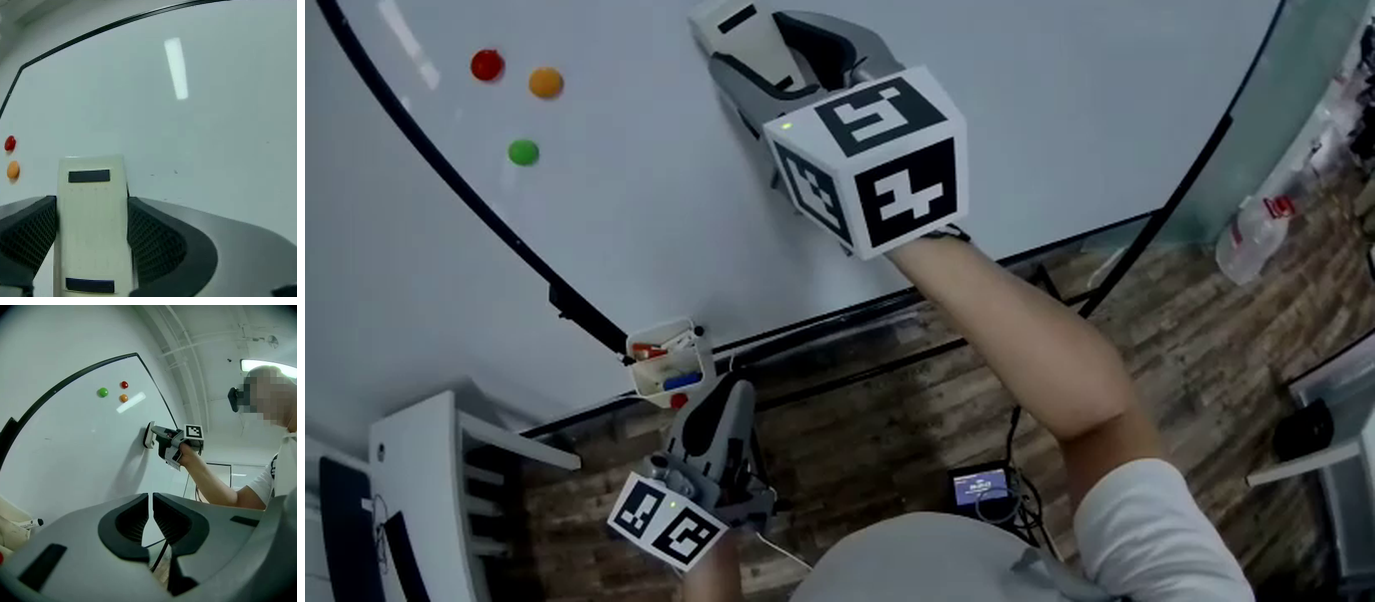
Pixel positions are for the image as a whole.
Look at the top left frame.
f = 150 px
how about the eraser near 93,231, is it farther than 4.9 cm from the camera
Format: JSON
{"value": true}
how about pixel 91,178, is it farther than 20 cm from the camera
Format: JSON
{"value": false}
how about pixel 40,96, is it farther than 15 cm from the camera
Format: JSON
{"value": true}
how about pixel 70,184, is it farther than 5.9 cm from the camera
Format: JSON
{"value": true}
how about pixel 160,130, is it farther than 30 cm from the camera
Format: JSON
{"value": false}
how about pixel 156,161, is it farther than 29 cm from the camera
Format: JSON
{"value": false}
